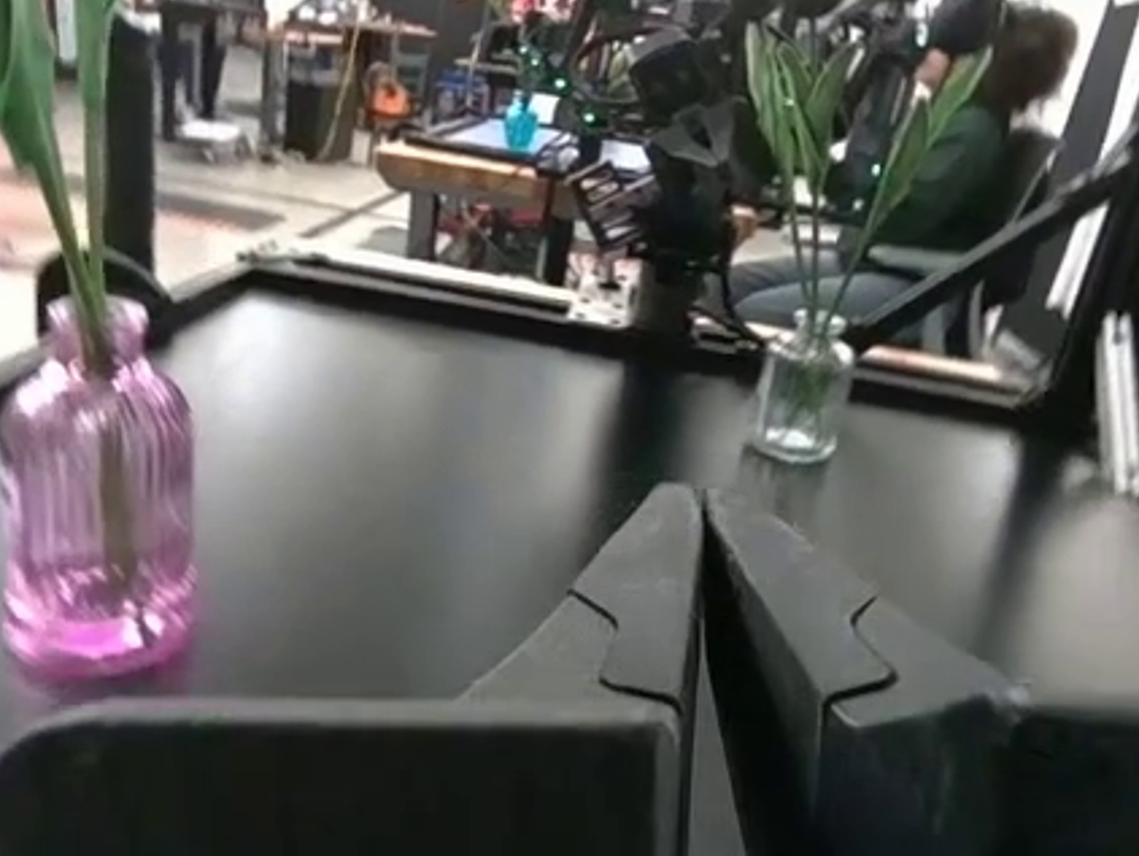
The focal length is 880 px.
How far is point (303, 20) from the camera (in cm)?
536.0
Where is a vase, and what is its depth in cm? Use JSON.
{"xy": [95, 428], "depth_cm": 28.8}
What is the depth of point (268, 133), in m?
5.59
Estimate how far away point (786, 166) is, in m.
0.52
